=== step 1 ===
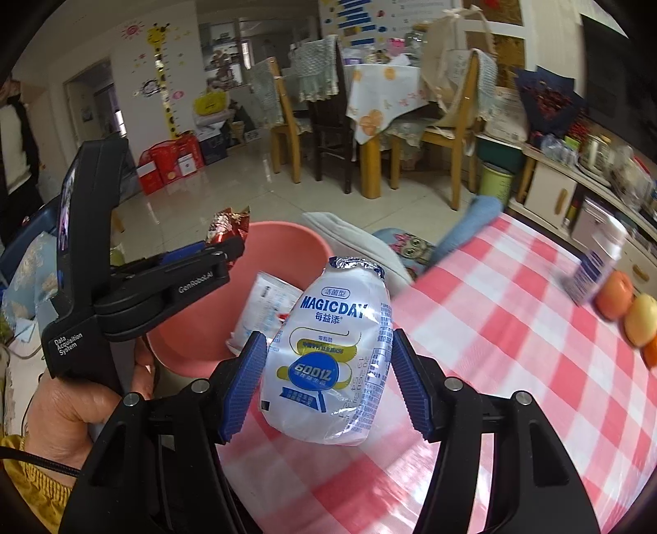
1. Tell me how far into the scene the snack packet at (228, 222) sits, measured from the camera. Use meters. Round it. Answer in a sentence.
The snack packet at (228, 222) has a depth from the camera of 0.20 meters.
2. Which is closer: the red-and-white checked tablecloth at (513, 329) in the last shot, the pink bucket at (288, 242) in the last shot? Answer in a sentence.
The nearer to the camera, of the red-and-white checked tablecloth at (513, 329) in the last shot and the pink bucket at (288, 242) in the last shot, is the red-and-white checked tablecloth.
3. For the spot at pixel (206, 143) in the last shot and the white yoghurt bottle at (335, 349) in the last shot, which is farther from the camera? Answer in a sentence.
Of the pair the spot at pixel (206, 143) in the last shot and the white yoghurt bottle at (335, 349) in the last shot, the one farther out is the spot at pixel (206, 143) in the last shot.
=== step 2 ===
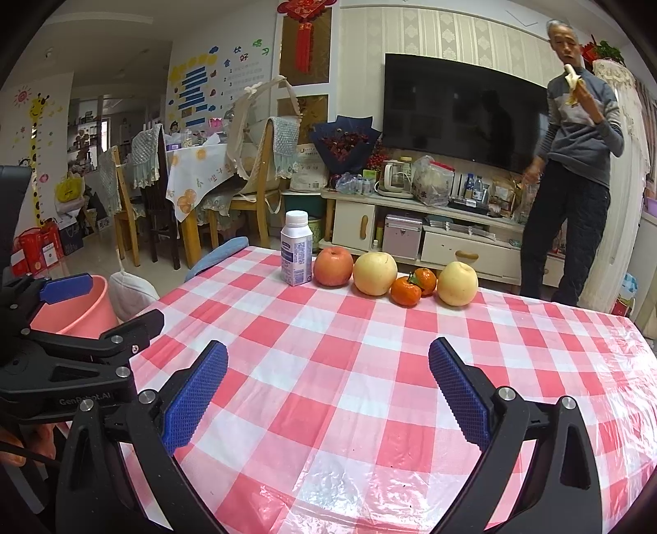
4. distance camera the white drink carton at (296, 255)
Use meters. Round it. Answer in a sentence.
The z-distance from the camera to the white drink carton at (296, 255) is 0.45 meters.
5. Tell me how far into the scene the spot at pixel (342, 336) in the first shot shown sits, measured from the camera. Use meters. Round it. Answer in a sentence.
From the lens, the spot at pixel (342, 336) in the first shot shown is about 0.11 meters away.
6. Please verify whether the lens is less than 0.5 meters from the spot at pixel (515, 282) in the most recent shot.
No.
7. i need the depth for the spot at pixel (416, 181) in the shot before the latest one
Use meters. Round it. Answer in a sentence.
The depth at the spot at pixel (416, 181) in the shot before the latest one is 1.54 meters.
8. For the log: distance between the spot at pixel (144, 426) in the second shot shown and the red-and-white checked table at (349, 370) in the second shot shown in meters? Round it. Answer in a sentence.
The vector from the spot at pixel (144, 426) in the second shot shown to the red-and-white checked table at (349, 370) in the second shot shown has a length of 0.27 meters.
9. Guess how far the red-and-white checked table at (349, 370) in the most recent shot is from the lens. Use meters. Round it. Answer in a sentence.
The z-distance from the camera to the red-and-white checked table at (349, 370) in the most recent shot is 0.29 meters.
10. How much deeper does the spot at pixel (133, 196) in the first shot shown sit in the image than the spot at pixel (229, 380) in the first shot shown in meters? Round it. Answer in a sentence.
The spot at pixel (133, 196) in the first shot shown is more remote from the camera than the spot at pixel (229, 380) in the first shot shown by 2.25 meters.
